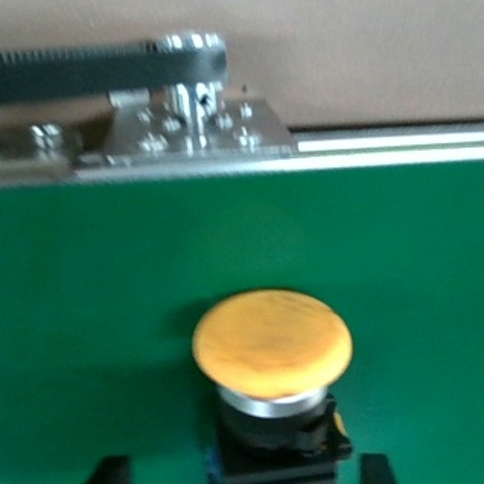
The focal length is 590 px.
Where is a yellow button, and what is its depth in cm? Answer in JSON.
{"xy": [270, 344], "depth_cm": 15.3}
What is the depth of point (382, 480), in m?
0.139
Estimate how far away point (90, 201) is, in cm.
14.3
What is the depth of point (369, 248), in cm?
16.3
